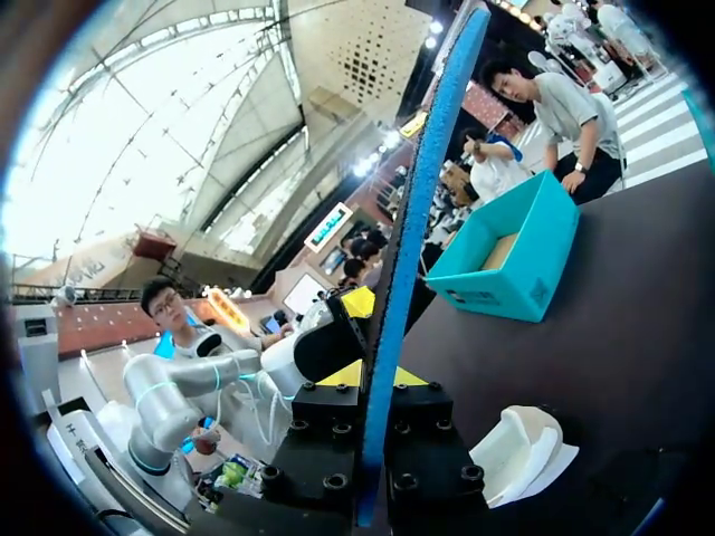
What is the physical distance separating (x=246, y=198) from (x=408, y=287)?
696.4cm

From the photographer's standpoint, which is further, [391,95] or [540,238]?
[391,95]

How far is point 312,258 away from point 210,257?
3.208 meters

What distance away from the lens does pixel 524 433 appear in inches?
5.58

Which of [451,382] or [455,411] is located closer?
[455,411]

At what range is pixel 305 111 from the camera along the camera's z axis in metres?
5.380

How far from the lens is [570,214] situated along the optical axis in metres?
0.370

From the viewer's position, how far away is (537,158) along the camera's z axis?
2.829 meters

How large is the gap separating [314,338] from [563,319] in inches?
15.35

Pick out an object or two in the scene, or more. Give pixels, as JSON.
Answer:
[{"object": "shoe", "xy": [518, 453]}]

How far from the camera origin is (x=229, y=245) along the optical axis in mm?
6051

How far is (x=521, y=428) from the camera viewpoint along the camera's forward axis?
14.8cm

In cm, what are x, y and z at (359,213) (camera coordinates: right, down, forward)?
(-42.7, -186.4, 702.5)

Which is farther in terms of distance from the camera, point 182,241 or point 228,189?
point 228,189

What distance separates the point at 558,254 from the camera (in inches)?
13.98

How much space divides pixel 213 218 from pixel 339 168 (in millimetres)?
3981

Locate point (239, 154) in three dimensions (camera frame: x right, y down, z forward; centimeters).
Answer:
(-333.5, -300.3, 463.0)

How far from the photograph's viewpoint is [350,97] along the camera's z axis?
5.272 m
